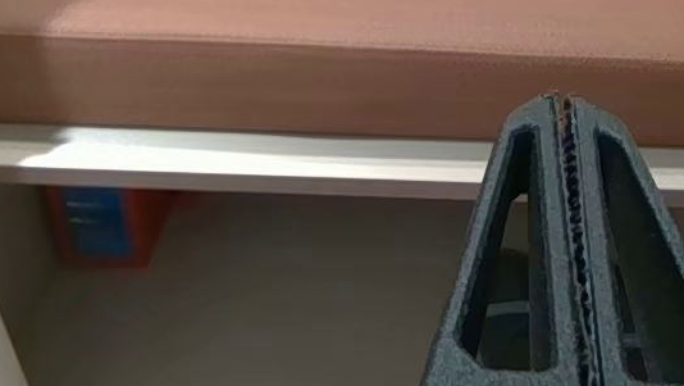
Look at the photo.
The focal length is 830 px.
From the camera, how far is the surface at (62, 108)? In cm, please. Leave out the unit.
73.2
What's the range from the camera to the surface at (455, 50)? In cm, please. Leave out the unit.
65.2
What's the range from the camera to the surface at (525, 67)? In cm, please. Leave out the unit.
65.0
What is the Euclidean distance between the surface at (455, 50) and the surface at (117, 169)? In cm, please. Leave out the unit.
28.9
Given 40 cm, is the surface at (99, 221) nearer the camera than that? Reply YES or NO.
NO
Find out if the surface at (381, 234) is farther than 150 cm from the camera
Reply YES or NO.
NO
